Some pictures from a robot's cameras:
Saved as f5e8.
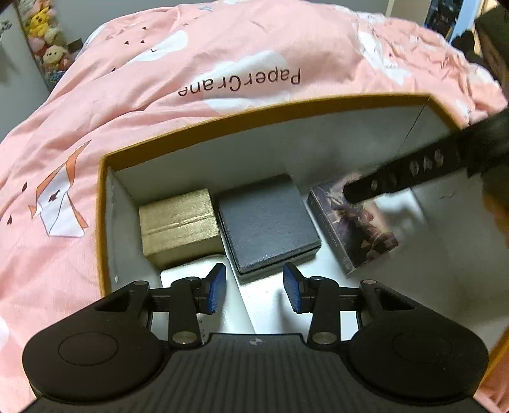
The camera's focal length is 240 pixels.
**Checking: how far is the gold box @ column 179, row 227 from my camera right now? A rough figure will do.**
About 16 centimetres from the camera.

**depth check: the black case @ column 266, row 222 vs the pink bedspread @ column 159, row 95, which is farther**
The pink bedspread is the farther one.

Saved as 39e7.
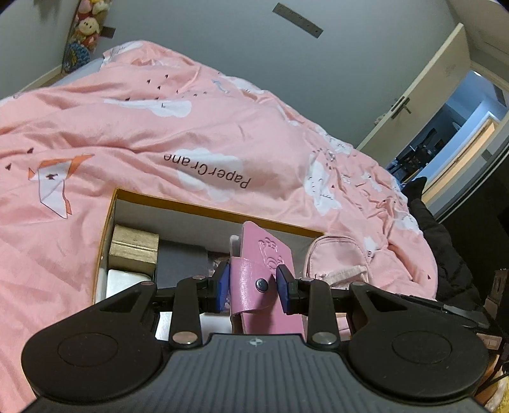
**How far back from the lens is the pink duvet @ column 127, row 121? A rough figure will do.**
Maybe 36 centimetres.

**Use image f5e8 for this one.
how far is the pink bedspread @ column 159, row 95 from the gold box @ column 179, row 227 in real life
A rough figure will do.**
Estimated: 21 centimetres.

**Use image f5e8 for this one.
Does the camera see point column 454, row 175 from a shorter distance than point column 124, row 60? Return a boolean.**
true

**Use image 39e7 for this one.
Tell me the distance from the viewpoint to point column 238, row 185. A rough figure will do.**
Roughly 46 centimetres.

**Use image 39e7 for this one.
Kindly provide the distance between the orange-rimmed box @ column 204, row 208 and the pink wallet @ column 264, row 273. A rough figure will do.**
I get 14 centimetres.

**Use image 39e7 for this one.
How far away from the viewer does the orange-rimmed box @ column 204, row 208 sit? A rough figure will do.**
Looks like 26 centimetres.

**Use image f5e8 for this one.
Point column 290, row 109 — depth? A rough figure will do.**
It's roughly 15 centimetres from the lens.

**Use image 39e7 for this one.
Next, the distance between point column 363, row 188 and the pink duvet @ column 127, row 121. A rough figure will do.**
85 centimetres or so.

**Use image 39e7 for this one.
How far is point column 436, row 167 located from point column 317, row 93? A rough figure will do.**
It's about 231 centimetres.

